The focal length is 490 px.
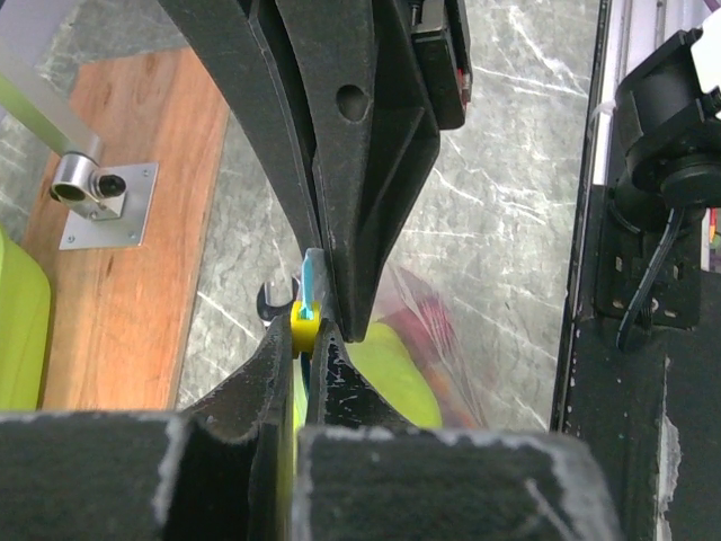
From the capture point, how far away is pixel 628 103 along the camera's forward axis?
321mm

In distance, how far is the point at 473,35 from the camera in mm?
521

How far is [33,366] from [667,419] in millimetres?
515

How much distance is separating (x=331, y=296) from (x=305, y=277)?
0.59 inches

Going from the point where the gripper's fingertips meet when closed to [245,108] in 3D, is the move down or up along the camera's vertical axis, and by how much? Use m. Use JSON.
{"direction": "up", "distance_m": 0.061}

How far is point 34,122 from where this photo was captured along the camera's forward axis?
412 millimetres

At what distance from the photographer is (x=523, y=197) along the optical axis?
0.440 metres

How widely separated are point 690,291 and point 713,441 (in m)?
0.106

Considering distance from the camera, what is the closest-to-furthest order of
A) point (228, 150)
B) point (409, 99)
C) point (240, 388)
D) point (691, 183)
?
point (240, 388)
point (409, 99)
point (691, 183)
point (228, 150)

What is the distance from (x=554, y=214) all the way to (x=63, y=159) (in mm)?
455

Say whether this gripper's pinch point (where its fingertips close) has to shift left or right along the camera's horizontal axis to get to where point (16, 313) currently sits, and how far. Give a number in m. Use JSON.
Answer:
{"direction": "left", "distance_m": 0.284}

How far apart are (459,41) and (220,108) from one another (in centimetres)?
44.0

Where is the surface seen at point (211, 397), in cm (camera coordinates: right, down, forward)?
(-2.7, 2.2, 8.5)

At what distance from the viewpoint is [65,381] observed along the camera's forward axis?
1.430 feet

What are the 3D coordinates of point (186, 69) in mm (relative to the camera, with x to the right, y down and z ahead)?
(-208, -239, 566)

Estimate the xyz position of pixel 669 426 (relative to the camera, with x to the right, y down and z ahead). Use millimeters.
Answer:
(214, 108, 347)

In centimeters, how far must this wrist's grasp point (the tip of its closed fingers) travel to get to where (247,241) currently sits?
34.2

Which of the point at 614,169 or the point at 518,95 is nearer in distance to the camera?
the point at 614,169

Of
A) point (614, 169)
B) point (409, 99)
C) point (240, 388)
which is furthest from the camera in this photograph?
point (614, 169)

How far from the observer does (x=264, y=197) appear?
1.606 feet

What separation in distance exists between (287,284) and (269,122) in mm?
326

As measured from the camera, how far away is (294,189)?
0.140m

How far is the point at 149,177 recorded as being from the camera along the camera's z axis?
508mm

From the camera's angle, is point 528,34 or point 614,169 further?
point 528,34

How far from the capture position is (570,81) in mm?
478

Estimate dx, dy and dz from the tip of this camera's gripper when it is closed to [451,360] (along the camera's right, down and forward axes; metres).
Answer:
(0.087, 0.053, 0.245)

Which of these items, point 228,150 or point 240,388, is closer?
point 240,388
